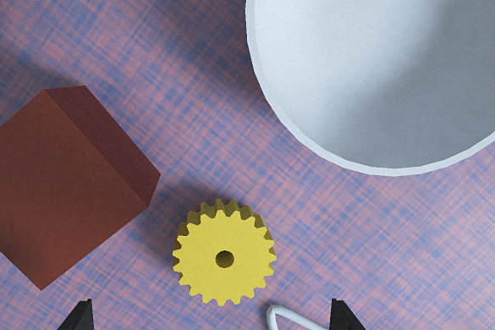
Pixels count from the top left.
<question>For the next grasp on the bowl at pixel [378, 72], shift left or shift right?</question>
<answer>right</answer>
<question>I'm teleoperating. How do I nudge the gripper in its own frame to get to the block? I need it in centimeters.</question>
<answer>left: 5.2, up: 4.0, forward: 1.9</answer>
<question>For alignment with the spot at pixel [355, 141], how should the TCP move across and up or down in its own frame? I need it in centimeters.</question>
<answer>right: 5.9, up: 4.8</answer>
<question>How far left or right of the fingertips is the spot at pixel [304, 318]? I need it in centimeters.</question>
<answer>right: 4.6</answer>
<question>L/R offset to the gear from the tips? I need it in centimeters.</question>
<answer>right: 0.6</answer>
